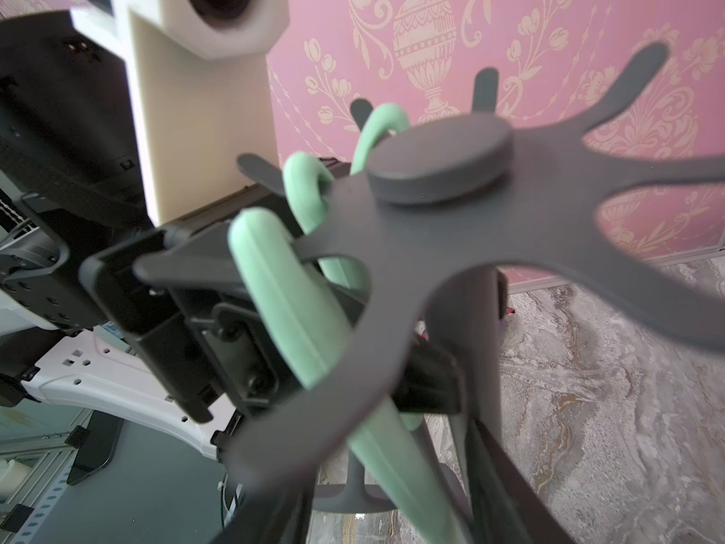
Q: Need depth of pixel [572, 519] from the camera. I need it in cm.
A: 30.3 centimeters from the camera.
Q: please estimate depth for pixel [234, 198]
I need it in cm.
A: I'd say 11.3 centimeters.
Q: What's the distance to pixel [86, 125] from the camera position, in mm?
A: It's about 130 millimeters away.
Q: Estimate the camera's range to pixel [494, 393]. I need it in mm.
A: The depth is 76 millimeters.
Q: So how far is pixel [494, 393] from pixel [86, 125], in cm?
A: About 17.4 centimeters.
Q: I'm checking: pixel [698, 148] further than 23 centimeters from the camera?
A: yep
